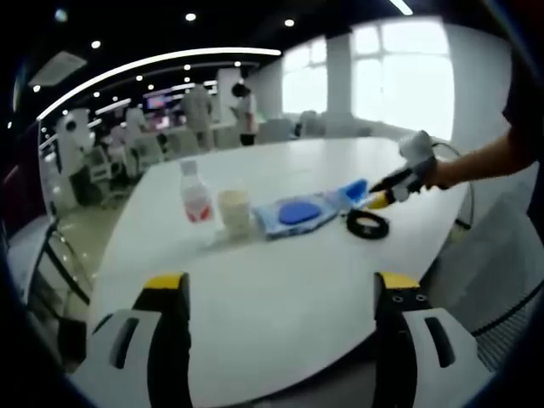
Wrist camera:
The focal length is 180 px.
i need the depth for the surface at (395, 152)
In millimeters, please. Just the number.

1149

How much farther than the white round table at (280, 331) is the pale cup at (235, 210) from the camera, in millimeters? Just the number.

143

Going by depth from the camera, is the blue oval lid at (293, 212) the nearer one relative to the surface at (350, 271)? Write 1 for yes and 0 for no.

0

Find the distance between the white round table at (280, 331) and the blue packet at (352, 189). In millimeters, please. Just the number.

414

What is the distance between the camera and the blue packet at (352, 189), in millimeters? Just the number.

486

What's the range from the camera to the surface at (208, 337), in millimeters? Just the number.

174

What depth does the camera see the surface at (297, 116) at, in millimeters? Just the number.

4047

